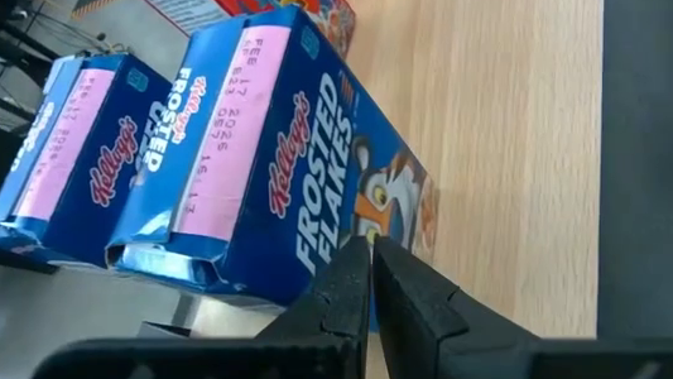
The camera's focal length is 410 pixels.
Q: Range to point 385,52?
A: About 24.6 centimetres.
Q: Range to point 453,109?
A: About 20.8 centimetres.
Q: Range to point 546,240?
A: About 16.5 centimetres.
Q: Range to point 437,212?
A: About 19.1 centimetres.
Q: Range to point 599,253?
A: About 15.6 centimetres.
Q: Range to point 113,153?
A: About 13.6 centimetres.
